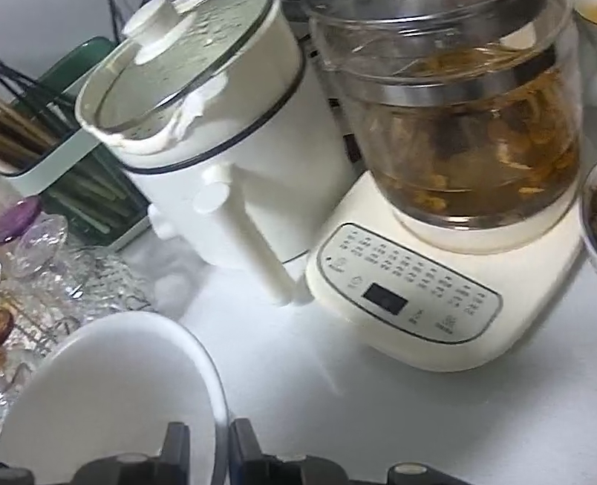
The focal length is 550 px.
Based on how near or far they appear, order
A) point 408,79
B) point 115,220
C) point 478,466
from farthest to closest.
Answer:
point 115,220, point 478,466, point 408,79

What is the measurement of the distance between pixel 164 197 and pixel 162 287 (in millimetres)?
122

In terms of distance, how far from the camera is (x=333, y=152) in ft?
1.41

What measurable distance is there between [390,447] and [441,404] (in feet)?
0.14

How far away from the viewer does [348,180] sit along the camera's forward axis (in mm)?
455

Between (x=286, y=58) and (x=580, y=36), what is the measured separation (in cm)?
34.1

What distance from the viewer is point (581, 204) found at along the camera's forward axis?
0.31 meters

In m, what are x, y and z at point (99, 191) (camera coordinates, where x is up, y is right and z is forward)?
(0.052, -0.193, 0.515)

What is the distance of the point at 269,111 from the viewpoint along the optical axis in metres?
0.37

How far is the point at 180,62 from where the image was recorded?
342 mm

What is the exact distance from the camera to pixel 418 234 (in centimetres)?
36.8

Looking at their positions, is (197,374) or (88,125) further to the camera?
(88,125)

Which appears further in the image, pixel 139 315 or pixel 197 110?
pixel 197 110

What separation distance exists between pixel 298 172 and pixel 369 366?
0.483 feet

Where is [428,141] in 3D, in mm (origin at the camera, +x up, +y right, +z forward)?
(55, 71, 291)

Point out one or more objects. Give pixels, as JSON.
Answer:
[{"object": "glass kettle", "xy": [455, 89]}]

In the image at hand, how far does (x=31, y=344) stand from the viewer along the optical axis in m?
0.36

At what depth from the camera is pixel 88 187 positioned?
1.666 feet
